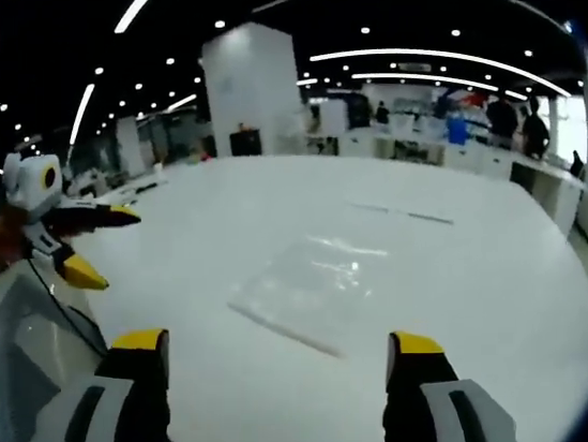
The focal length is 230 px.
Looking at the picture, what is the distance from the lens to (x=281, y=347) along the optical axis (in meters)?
0.23

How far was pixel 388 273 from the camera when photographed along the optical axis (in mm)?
324

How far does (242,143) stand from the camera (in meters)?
2.53

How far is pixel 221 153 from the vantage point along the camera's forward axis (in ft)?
9.65

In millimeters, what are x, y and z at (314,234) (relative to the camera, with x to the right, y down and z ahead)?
(41, 27, 452)

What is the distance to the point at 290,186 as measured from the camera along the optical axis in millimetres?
757

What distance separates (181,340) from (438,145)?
2572 mm

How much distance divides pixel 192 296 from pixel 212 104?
3091 millimetres

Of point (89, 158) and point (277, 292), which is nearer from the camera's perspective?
point (277, 292)

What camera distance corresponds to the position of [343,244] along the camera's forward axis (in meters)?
0.41

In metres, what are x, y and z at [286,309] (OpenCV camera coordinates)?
(-0.009, 0.116, 0.281)

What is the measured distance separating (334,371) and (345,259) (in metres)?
0.20

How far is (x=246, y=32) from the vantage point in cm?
205.1

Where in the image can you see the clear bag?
(310, 285)

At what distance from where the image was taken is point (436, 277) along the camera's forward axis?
296 millimetres

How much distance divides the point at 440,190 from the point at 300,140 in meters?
2.56

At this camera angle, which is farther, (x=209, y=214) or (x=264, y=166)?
(x=264, y=166)

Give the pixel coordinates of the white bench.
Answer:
(468, 304)

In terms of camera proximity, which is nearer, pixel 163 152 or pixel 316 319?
pixel 316 319
